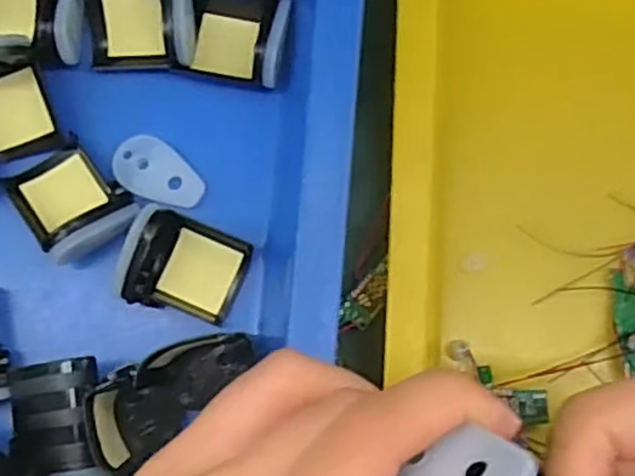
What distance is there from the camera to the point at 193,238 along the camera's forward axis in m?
0.274

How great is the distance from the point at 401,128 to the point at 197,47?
8.8 centimetres

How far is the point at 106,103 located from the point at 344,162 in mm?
97

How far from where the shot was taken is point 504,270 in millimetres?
281

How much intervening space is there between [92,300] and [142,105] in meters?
0.077

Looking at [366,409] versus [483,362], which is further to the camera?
[483,362]

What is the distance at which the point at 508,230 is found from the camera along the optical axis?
0.280 m

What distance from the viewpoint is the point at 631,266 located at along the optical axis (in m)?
0.281

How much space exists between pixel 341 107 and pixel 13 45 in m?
0.120

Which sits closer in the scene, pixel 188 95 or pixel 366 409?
pixel 366 409

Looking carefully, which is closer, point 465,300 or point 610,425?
point 610,425

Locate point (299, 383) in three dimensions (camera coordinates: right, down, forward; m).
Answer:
(-0.004, 0.033, 0.169)

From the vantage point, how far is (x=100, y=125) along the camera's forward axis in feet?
0.917

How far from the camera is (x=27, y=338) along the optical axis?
0.917 ft

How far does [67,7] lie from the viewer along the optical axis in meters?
0.272

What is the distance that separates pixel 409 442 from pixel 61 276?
17.8cm

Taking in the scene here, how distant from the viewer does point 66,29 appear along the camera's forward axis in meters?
0.271

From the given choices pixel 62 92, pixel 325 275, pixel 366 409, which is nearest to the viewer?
pixel 366 409

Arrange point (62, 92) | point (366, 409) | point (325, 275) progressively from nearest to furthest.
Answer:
1. point (366, 409)
2. point (325, 275)
3. point (62, 92)

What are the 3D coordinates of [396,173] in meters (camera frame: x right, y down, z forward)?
(0.028, -0.023, 0.260)

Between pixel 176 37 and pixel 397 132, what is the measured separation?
0.288 ft

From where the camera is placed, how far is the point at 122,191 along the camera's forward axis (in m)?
0.272

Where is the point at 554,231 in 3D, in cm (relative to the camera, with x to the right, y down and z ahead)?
(9.2, -0.3, 28.3)
